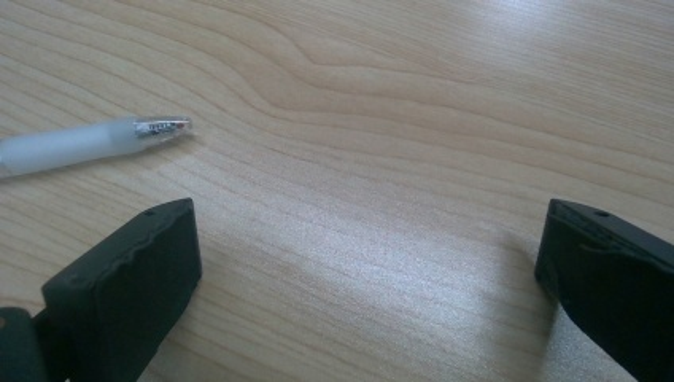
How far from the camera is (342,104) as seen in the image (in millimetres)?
124

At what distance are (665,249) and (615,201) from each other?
0.171ft

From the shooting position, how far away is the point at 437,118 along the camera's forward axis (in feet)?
0.396

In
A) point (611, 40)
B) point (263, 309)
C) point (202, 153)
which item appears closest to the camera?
point (263, 309)

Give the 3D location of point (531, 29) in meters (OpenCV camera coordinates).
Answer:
(0.081, -0.067, 0.141)

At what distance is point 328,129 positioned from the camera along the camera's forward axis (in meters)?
0.119

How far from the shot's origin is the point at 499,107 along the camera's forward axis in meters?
0.123

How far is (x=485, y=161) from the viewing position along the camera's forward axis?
0.371 feet

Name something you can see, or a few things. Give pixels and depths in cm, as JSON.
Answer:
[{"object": "silver-and-frosted-white pen", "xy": [86, 144], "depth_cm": 10.6}]

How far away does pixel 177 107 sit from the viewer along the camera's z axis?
4.87 inches

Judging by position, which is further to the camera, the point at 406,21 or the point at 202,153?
the point at 406,21

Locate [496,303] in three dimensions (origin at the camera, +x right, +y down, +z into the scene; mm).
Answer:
(44, 30, 93)

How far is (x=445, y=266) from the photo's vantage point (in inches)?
3.87

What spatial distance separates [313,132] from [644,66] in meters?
0.130

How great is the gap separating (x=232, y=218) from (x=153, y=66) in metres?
0.075

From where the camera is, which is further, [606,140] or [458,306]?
[606,140]

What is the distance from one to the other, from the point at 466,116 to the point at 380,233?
54mm

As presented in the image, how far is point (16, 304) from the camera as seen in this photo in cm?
9.3
